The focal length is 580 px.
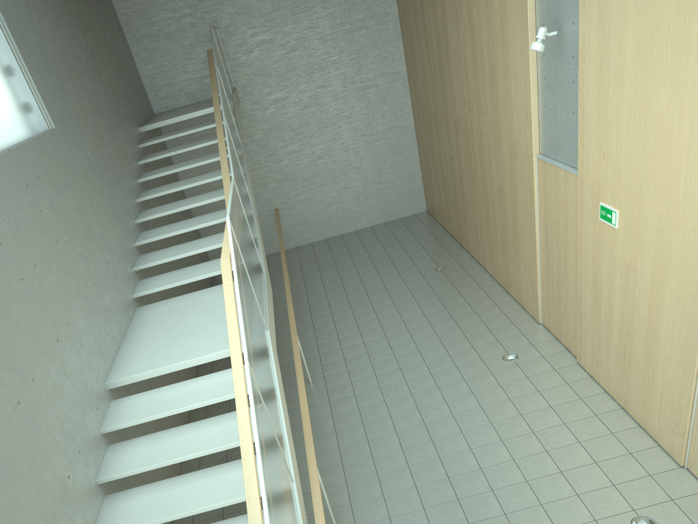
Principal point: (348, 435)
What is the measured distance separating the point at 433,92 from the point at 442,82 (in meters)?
0.60

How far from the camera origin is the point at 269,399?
4.15 meters

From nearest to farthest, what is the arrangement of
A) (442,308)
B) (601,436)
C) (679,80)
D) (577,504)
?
(679,80) → (577,504) → (601,436) → (442,308)

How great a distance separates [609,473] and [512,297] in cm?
384

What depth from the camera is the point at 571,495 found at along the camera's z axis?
16.5ft

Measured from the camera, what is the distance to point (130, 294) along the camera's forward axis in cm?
658

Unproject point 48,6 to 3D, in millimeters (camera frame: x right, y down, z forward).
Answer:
(-3333, -4747, 6414)

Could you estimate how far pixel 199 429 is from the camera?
15.8 ft

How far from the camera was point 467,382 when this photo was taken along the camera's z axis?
22.2ft

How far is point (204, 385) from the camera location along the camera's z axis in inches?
200

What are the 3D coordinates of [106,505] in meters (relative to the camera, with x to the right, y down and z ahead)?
(-1.89, 0.55, 4.52)

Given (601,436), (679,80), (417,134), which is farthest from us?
(417,134)

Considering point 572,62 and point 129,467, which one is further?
point 572,62

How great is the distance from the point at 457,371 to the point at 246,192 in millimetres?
3326

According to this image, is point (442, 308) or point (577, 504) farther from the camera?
point (442, 308)

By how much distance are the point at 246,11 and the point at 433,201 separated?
4.59m

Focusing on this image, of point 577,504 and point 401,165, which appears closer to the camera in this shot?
point 577,504

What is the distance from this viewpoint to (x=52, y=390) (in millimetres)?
4274

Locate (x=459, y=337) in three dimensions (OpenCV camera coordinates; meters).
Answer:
(1.45, -1.30, 7.65)

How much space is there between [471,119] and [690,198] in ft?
16.0

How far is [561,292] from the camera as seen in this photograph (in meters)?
6.57

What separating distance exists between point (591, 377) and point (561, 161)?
2.23 m

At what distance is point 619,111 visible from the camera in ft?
14.7
